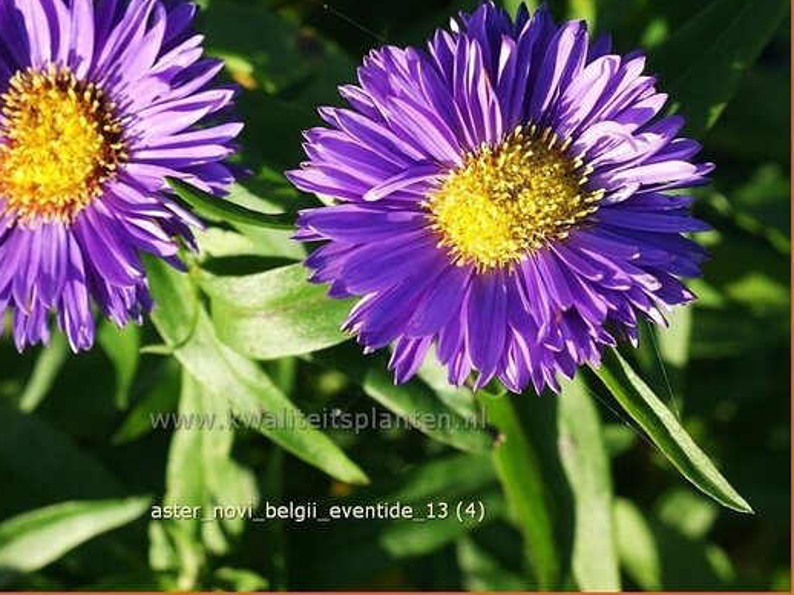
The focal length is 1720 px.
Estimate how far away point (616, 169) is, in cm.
16.5
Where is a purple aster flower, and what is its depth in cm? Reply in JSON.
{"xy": [501, 201], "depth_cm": 16.5}
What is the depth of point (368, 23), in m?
0.240
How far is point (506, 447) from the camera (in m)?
0.192
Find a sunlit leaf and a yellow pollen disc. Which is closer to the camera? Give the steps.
Sunlit leaf: pixel (22, 545), depth ≈ 20.5 cm
Yellow pollen disc: pixel (509, 200), depth ≈ 16.5 cm
Depths: 16.5 < 20.5
Answer: yellow pollen disc
